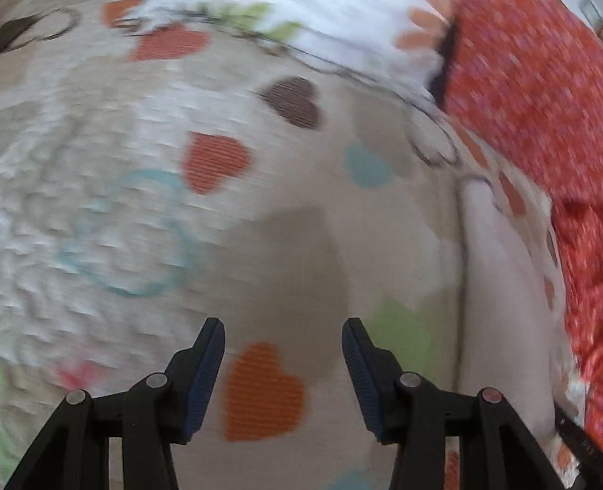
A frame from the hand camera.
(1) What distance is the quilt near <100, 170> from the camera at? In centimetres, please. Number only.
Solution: 16.3
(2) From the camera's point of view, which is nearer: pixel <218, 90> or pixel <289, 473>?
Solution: pixel <289, 473>
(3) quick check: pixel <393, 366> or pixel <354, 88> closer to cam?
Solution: pixel <393, 366>
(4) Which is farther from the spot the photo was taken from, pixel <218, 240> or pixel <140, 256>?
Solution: pixel <218, 240>
